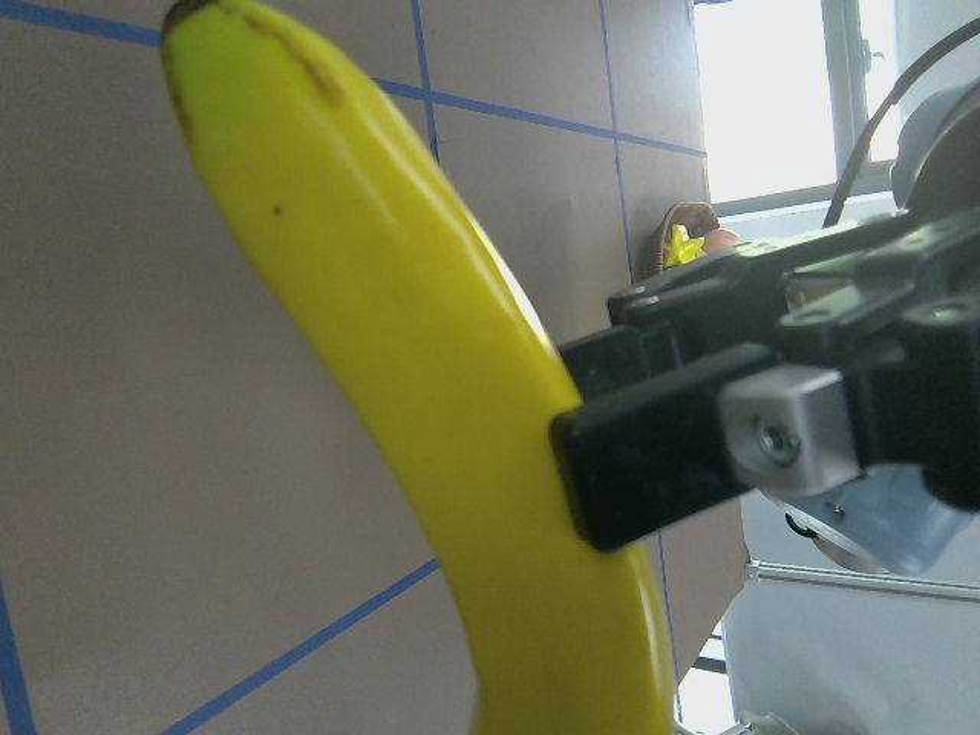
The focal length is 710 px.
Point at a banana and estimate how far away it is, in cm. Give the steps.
Location: (334, 199)
Opposite edges: (352, 402), (534, 313)
Apparent size = √((534 − 352)² + (402 − 313)²) = 203 px
Actual size ≈ 3.5 cm
Depth = focal length × actual size ÷ apparent size = 710 × 3.5 ÷ 203 = 12.2 cm
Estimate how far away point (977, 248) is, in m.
0.119
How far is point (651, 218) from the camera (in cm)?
103.3
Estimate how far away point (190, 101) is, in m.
0.116
